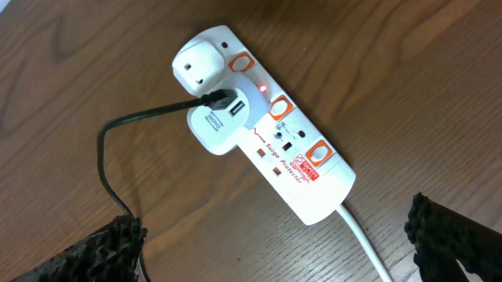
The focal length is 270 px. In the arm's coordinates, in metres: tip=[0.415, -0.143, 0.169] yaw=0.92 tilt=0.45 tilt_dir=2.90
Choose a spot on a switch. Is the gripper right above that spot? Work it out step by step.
Switch: pixel (278, 107)
Spot straight below the gripper: (296, 166)
Gap right in the picture ≈ -0.017 m
Gap up in the picture ≈ 0.054 m
Picture right, in the arm's axes = (cos(yaw), sin(yaw)) = (cos(0.92), sin(0.92)) = (0.606, 0.796)
Picture up, in the arm's axes = (-sin(yaw), cos(yaw)) = (-0.796, 0.606)
Move = gap right · picture right + gap up · picture up = -0.017 · (0.606, 0.796) + 0.054 · (-0.796, 0.606) = (-0.053, 0.019) m
Goal = tip + move = (0.415, -0.143) + (-0.053, 0.019) = (0.362, -0.124) m
Distance to move = √((-0.053)² + 0.019²) = 0.056 m
Lined up (within 0.02 m)? 0.056 ≥ 0.02, so no
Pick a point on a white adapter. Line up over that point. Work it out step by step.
White adapter: pixel (214, 125)
Spot straight below the gripper: (296, 166)
Gap right in the picture ≈ -0.065 m
Gap up in the picture ≈ 0.037 m
Picture right, in the arm's axes = (cos(yaw), sin(yaw)) = (cos(0.92), sin(0.92)) = (0.606, 0.796)
Picture up, in the arm's axes = (-sin(yaw), cos(yaw)) = (-0.796, 0.606)
Move = gap right · picture right + gap up · picture up = -0.065 · (0.606, 0.796) + 0.037 · (-0.796, 0.606) = (-0.069, -0.029) m
Goal = tip + move = (0.415, -0.143) + (-0.069, -0.029) = (0.346, -0.172) m
Distance to move = √((-0.069)² + (-0.029)²) = 0.075 m
Lined up before moving (within 0.02 m)? 0.075 ≥ 0.02, so no
